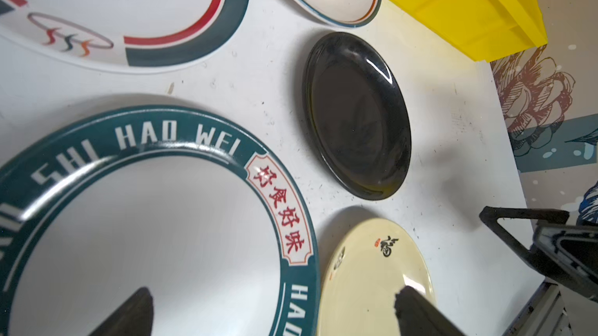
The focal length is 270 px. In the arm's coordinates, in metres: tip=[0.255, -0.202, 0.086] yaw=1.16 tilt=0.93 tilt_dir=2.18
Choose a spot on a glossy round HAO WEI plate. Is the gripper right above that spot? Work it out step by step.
Glossy round HAO WEI plate: at (143, 244)
Going straight down, the gripper lands at: (197, 275)
Gap right in the image ≈ -0.031 m
Gap up in the image ≈ 0.016 m
Image right, in the arm's axes = (cos(yaw), sin(yaw)) = (cos(1.16), sin(1.16)) = (0.399, 0.917)
Image up, in the arm's axes = (-sin(yaw), cos(yaw)) = (-0.917, 0.399)
Move = gap right * image right + gap up * image up = -0.031 * (0.399, 0.917) + 0.016 * (-0.917, 0.399) = (-0.027, -0.022) m
Goal = tip + move = (0.255, -0.202) + (-0.027, -0.022) = (0.228, -0.224) m
Distance to move = sqrt((-0.027)^2 + (-0.022)^2) = 0.035 m
Lined up (within 0.02 m)? 0.035 >= 0.02, so no
